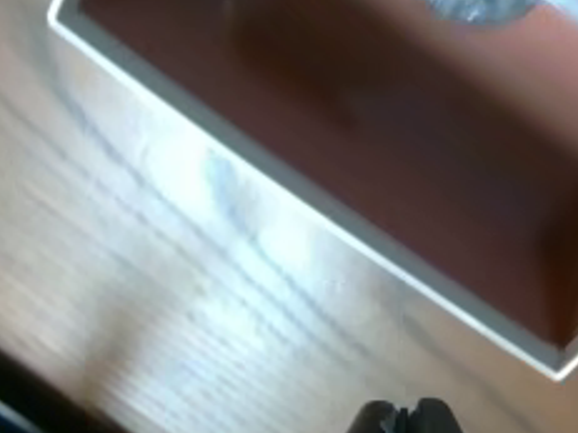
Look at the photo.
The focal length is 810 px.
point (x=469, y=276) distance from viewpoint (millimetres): 259
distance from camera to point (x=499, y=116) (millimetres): 309
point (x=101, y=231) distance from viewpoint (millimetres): 386
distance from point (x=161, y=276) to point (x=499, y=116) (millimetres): 172
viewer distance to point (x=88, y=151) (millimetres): 370
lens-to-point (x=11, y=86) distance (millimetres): 368
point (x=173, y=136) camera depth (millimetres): 356
